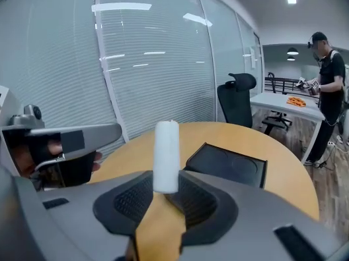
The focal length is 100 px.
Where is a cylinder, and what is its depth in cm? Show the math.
Location: (166, 153)
Opposite edges: (153, 156), (179, 156)
Size in the image = 179 - 153 = 26 px
Physical size: about 3.1 cm
Distance from the camera = focal length * physical size / size in the image = 100 * 3.1 / 26 = 11.9 cm
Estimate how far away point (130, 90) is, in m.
0.66
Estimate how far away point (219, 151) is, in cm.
34.1
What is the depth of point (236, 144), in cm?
45.4
